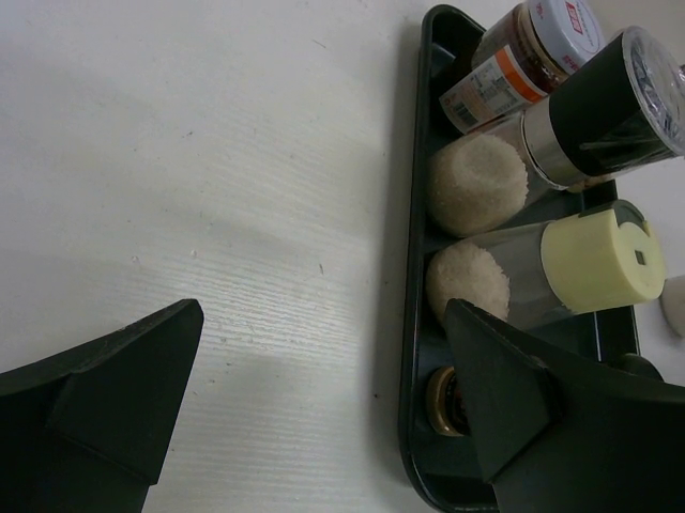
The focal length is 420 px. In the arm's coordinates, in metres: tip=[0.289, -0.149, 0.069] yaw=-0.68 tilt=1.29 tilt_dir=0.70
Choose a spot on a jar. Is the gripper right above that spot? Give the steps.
Jar: at (543, 273)
Going straight down, the gripper lands at: (258, 333)
Error right in the image ≈ 0.111 m
Error up in the image ≈ 0.028 m
Image right, in the arm's axes = (cos(yaw), sin(yaw)) = (cos(-0.68), sin(-0.68)) = (0.778, -0.629)
Image up, in the arm's axes = (-sin(yaw), cos(yaw)) = (0.629, 0.778)
Move = error right × image right + error up × image up = 0.111 × (0.778, -0.629) + 0.028 × (0.629, 0.778) = (0.104, -0.048) m
New position = tip + move = (0.289, -0.149) + (0.104, -0.048) = (0.393, -0.197) m
Length of the move = √(0.104² + (-0.048)²) = 0.115 m
Lined up (within 0.02 m)? 0.115 ≥ 0.02, so no
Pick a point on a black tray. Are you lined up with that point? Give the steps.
Black tray: at (441, 464)
Going straight down, the gripper lands at: (258, 333)
Error right in the image ≈ 0.112 m
Error up in the image ≈ -0.062 m
Image right, in the arm's axes = (cos(yaw), sin(yaw)) = (cos(-0.68), sin(-0.68)) = (0.778, -0.629)
Image up, in the arm's axes = (-sin(yaw), cos(yaw)) = (0.629, 0.778)
Move = error right × image right + error up × image up = 0.112 × (0.778, -0.629) + (-0.062) × (0.629, 0.778) = (0.048, -0.119) m
New position = tip + move = (0.289, -0.149) + (0.048, -0.119) = (0.337, -0.268) m
Length of the move = √(0.048² + (-0.119)²) = 0.128 m
Lined up (within 0.02 m)? 0.128 ≥ 0.02, so no
